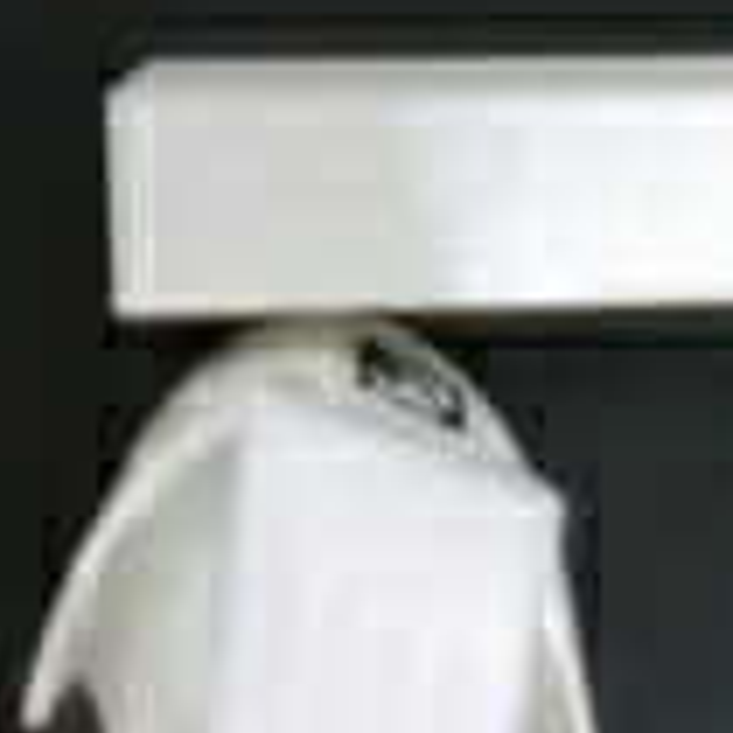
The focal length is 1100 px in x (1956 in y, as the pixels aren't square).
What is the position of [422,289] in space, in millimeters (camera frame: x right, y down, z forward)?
(9, -7, 180)

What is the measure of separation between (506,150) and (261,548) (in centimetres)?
7.1

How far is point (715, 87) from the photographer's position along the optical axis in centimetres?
17.8

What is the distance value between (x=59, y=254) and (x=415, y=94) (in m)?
0.074

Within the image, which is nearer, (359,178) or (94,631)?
(359,178)

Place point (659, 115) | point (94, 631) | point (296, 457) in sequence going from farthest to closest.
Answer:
point (94, 631) > point (659, 115) > point (296, 457)

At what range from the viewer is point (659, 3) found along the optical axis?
7.92 inches

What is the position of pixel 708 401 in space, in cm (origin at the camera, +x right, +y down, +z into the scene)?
(6.7, 0.4, 21.2)

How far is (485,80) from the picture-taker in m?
0.184

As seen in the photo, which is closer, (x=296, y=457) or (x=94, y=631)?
(x=296, y=457)

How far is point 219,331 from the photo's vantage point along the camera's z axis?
8.37 inches

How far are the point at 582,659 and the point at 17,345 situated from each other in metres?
0.114

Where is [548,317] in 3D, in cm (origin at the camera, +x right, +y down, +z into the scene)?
(3.5, -0.5, 21.1)

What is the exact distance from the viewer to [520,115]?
0.176 metres

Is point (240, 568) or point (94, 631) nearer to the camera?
point (240, 568)

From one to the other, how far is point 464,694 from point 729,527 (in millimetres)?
112

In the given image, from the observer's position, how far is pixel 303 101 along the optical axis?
17.7cm

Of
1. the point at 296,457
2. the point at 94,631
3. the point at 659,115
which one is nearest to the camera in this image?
the point at 296,457

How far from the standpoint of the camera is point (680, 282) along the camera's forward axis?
0.179m

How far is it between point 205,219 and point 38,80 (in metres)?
0.048

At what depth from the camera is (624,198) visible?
0.581 ft

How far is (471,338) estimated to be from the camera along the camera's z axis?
212 mm
